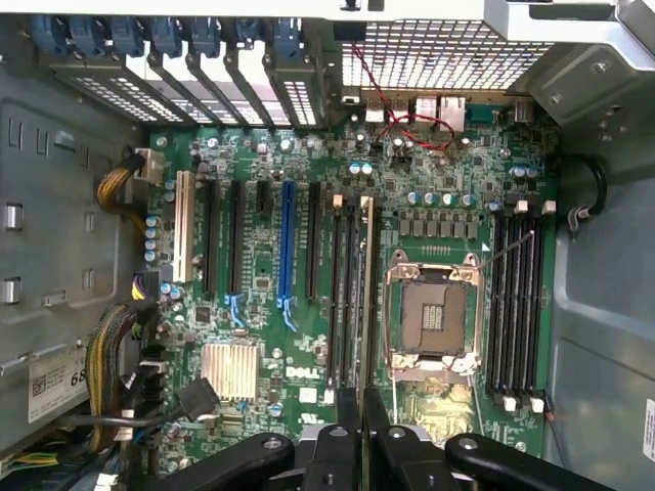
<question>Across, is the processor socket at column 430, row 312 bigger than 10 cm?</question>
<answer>No</answer>
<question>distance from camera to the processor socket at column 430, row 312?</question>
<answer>31.5 cm</answer>
